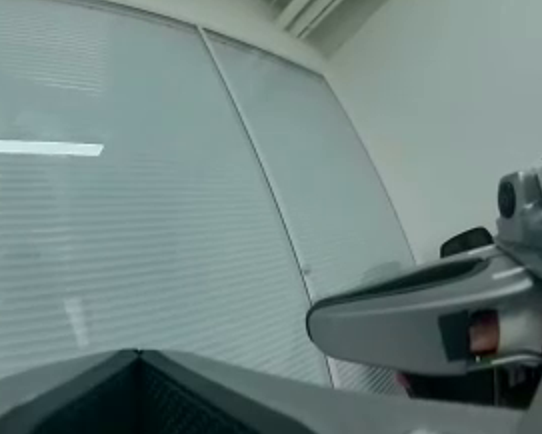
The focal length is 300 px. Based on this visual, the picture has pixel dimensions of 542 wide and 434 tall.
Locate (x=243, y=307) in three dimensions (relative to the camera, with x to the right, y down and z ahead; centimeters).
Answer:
(-6.1, 22.4, 76.0)

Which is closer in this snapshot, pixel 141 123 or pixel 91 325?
pixel 91 325

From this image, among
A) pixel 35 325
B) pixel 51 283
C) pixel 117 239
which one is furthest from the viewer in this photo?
pixel 117 239

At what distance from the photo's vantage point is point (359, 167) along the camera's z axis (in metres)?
1.654

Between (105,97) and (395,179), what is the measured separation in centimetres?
166.8

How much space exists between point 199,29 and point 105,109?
76.6cm

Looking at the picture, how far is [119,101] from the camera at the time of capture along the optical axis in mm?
730

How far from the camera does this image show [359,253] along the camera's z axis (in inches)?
50.35

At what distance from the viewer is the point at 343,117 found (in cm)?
184.6

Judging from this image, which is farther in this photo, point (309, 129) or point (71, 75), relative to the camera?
point (309, 129)

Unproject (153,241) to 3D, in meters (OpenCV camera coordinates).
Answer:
(-0.257, 0.057, 0.644)

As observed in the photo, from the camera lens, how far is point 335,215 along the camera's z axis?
1.257m

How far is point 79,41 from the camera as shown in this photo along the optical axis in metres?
0.715

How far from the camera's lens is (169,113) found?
2.775ft

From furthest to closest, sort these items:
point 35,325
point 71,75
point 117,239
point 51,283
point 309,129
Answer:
1. point 309,129
2. point 71,75
3. point 117,239
4. point 51,283
5. point 35,325

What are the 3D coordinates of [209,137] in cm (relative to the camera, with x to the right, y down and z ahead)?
(-18.1, -25.1, 92.3)

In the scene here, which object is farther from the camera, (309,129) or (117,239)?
(309,129)

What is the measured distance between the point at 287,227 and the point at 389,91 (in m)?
1.431

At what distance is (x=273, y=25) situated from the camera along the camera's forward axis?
1855 mm

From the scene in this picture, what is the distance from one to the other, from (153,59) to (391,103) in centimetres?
154.6

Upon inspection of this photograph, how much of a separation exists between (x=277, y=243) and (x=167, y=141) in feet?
1.449

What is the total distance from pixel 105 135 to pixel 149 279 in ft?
1.253

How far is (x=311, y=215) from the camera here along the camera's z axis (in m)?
1.132
